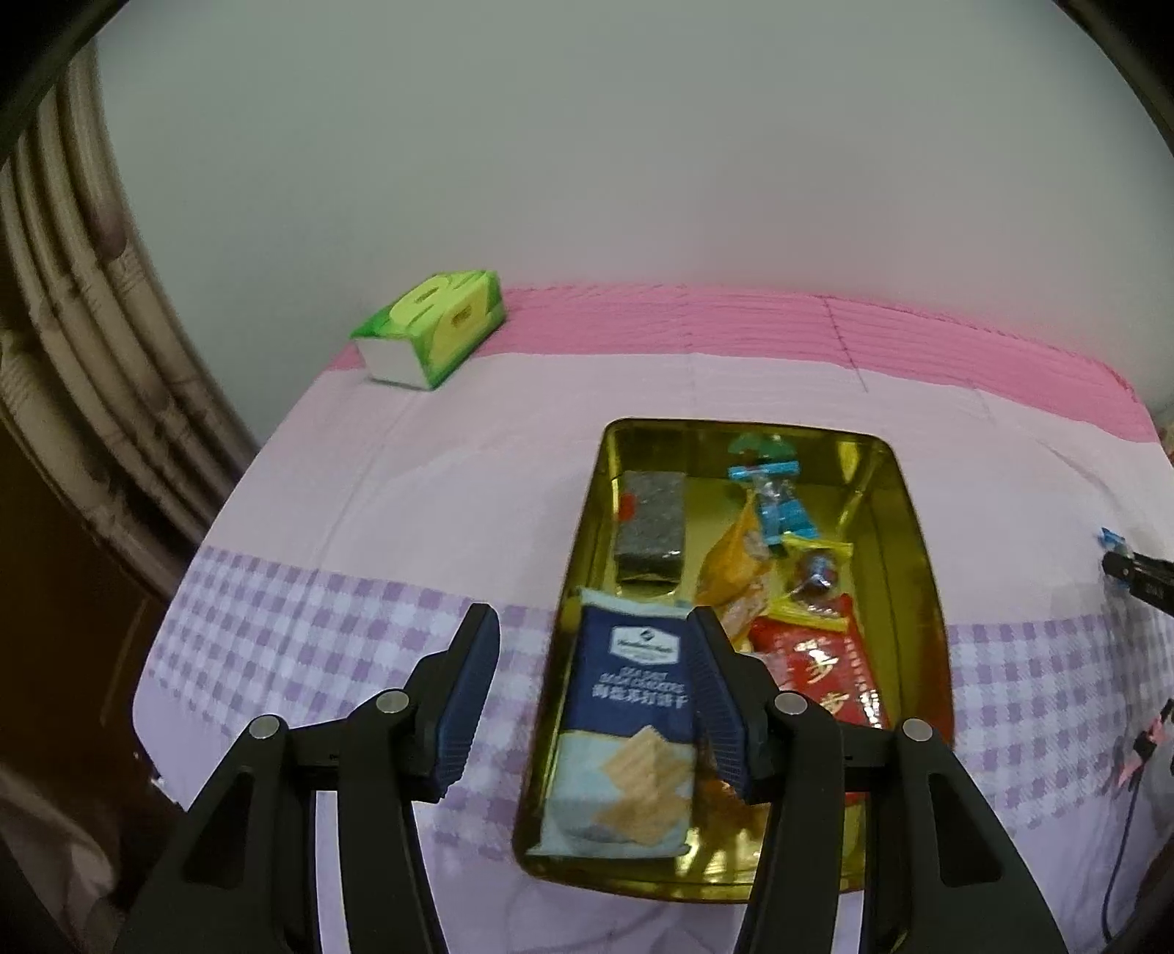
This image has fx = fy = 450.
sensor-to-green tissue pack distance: 37.3cm.
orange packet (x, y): (738, 580)
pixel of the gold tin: (918, 588)
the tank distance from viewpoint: Not visible.
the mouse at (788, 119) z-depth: No mouse in view.
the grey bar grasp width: 3.6cm.
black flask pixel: Not found.
